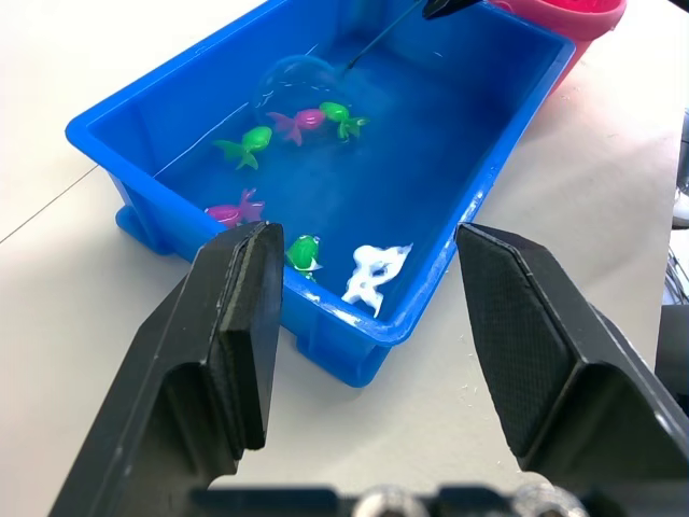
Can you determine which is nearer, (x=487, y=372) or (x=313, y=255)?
(x=487, y=372)

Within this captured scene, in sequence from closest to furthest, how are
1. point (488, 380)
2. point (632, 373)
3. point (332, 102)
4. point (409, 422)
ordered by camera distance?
1. point (632, 373)
2. point (488, 380)
3. point (409, 422)
4. point (332, 102)

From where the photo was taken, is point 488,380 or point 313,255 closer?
point 488,380

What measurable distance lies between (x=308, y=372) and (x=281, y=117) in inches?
6.68

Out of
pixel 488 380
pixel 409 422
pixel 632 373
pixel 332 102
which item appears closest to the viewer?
pixel 632 373

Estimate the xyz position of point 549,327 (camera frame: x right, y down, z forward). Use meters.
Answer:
(0.029, 0.010, 0.060)

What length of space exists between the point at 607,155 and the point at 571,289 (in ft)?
1.233

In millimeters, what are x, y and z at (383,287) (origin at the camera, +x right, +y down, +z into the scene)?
(22, 17, 237)

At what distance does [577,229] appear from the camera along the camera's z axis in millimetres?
315

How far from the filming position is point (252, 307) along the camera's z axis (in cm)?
6.2

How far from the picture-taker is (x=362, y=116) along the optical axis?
1.019 ft

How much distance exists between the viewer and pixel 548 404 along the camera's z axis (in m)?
0.060

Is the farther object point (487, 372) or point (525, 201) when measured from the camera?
point (525, 201)

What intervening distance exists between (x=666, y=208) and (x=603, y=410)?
36.7 cm

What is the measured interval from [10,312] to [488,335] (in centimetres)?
25.5

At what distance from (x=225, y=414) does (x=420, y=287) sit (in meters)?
0.126

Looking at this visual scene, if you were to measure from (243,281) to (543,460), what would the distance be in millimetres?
54

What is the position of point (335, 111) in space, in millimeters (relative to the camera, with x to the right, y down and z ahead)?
(-6, -101, 296)

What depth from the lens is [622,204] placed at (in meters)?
0.337

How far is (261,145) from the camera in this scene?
10.71 inches

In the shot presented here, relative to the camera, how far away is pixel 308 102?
299 mm

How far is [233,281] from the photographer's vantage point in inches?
2.55

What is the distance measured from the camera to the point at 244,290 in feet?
0.210
